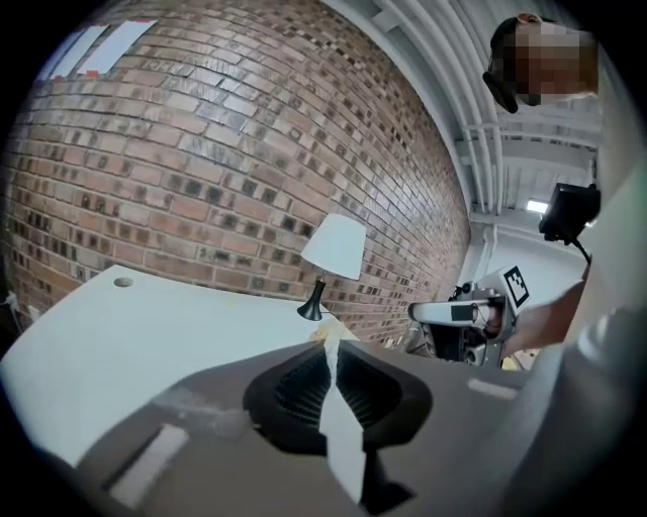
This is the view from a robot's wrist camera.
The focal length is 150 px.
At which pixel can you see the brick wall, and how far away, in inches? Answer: [202, 150], 12in
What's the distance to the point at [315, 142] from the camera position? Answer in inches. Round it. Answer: ~19in
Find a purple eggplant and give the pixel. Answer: not found
